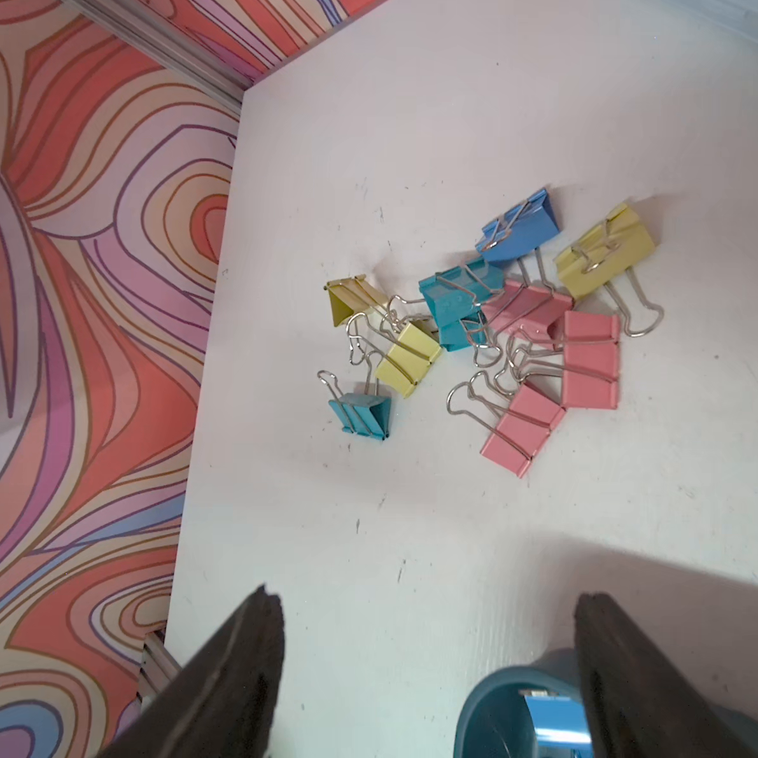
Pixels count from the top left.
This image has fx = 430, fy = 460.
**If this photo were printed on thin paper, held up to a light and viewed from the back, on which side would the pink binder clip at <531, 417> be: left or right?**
left

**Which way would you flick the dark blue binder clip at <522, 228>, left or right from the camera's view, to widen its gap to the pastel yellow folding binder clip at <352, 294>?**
right

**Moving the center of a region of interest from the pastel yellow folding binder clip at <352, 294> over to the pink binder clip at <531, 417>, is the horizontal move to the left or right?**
right

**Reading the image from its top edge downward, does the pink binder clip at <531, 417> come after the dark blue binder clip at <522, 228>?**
yes

